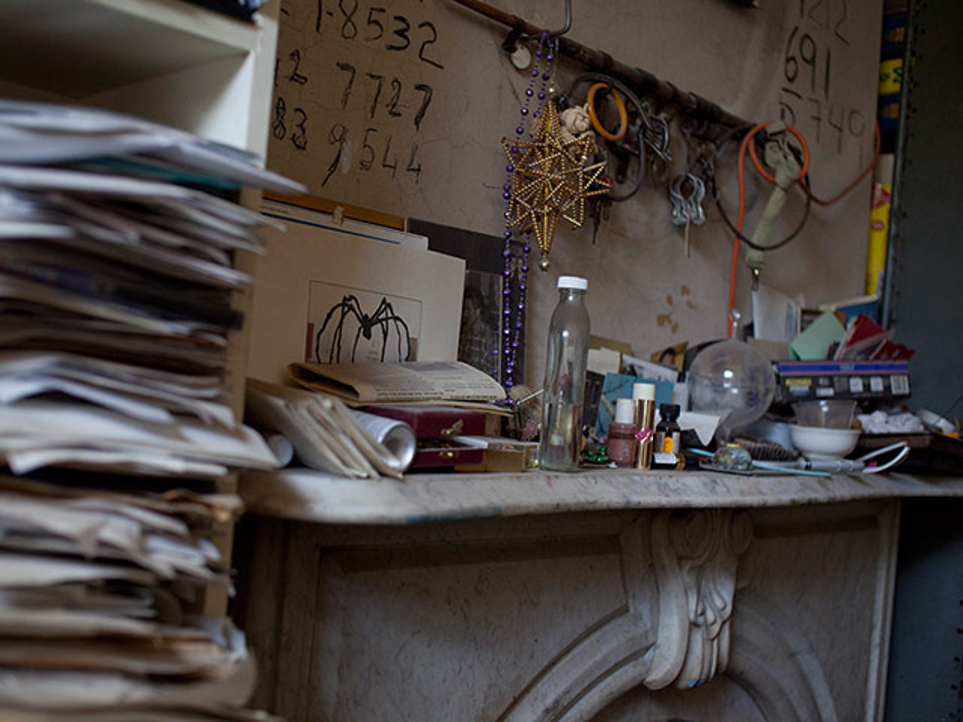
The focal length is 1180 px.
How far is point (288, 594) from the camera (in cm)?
108.1
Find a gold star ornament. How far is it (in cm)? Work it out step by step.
Location: (551, 179)
Opposite edges: (542, 269), (555, 106)
Size in the image = √((555 − 542)² + (269 − 106)²) = 164 px
Physical size ≈ 20.0 cm
Distance from the camera = focal length × physical size / size in the image = 1180 × 20.0 / 164 = 143.9 cm
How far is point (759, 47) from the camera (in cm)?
179.6
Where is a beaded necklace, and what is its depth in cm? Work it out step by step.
Location: (509, 233)
Opposite edges: (506, 390), (542, 35)
Size in the image = √((542 − 506)² + (390 − 35)²) = 357 px
Physical size ≈ 42.9 cm
Distance from the camera = focal length × physical size / size in the image = 1180 × 42.9 / 357 = 141.8 cm
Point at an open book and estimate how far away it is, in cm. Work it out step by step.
Location: (400, 382)
Opposite edges: (291, 375), (503, 387)
Size in the image = √((503 − 291)² + (387 − 375)²) = 212 px
Physical size ≈ 21.0 cm
Distance from the camera = focal length × physical size / size in the image = 1180 × 21.0 / 212 = 116.9 cm
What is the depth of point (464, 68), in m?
1.395
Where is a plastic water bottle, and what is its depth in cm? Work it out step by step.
Location: (565, 378)
Opposite edges: (558, 470), (574, 276)
Size in the image = √((574 − 558)² + (470 − 276)²) = 195 px
Physical size ≈ 20.5 cm
Distance from the camera = focal length × physical size / size in the image = 1180 × 20.5 / 195 = 124.1 cm
